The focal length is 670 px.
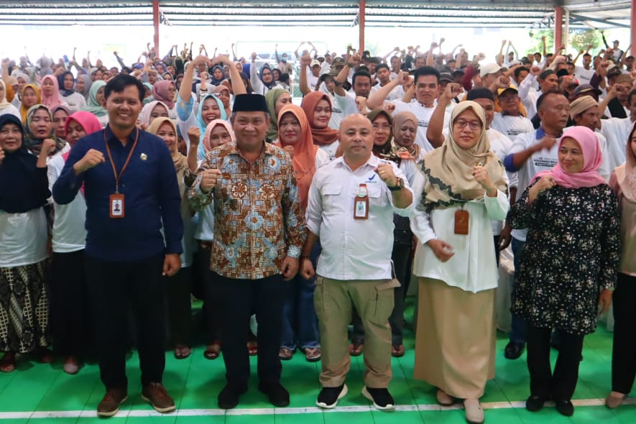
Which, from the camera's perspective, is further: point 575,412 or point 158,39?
point 158,39

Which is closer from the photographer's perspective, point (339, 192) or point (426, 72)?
point (339, 192)

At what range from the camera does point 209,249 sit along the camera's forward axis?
4103 millimetres

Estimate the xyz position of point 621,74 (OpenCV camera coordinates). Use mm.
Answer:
(2412, -1094, 5253)

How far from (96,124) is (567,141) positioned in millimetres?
2597

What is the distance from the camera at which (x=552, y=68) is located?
7.67 m

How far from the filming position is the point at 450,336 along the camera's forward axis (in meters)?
3.54

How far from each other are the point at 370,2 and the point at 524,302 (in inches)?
702

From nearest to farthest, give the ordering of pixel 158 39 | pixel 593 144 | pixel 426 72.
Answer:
pixel 593 144
pixel 426 72
pixel 158 39

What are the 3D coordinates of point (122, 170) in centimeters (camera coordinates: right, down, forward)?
(-96, -20, 327)

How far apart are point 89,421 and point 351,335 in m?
1.66

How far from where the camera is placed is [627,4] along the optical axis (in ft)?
57.6

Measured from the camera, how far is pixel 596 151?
3.22m

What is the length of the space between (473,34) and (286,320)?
765 inches

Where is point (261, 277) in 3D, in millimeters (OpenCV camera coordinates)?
(-282, 327, 3413)

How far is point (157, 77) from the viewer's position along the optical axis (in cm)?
933

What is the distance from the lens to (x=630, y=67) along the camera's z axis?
892 cm

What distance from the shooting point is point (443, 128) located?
4507mm

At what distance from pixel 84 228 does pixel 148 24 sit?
59.4 ft

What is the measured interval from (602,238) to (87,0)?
63.8 feet

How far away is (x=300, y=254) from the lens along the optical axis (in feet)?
11.6

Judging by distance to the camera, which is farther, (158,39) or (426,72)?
(158,39)

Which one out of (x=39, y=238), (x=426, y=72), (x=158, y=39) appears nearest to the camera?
(x=39, y=238)
